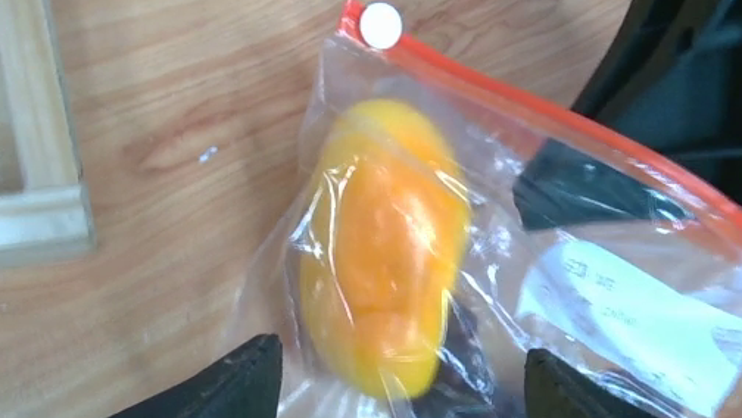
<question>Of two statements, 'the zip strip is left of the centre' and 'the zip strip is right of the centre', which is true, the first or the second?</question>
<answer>the second</answer>
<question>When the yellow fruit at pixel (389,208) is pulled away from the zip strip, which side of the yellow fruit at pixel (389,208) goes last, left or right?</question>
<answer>right</answer>
